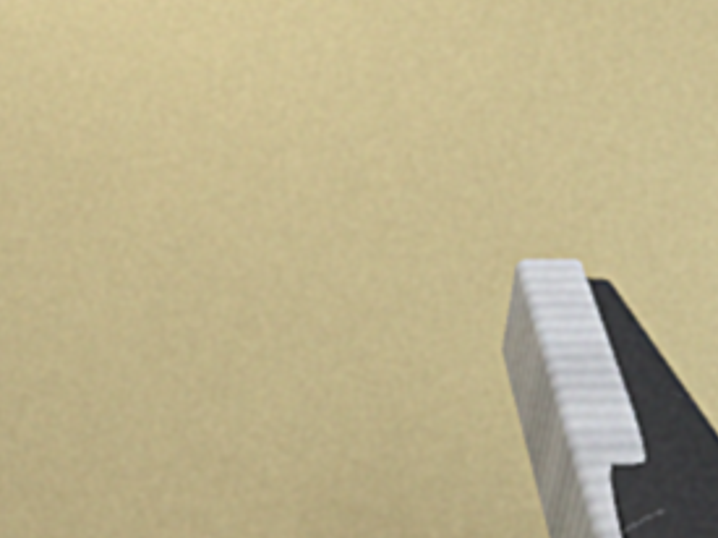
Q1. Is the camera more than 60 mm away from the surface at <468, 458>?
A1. Yes

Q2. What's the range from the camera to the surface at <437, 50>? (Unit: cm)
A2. 16.5

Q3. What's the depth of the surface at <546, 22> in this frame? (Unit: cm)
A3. 16.9

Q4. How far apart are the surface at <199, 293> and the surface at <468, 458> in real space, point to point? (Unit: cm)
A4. 3.5

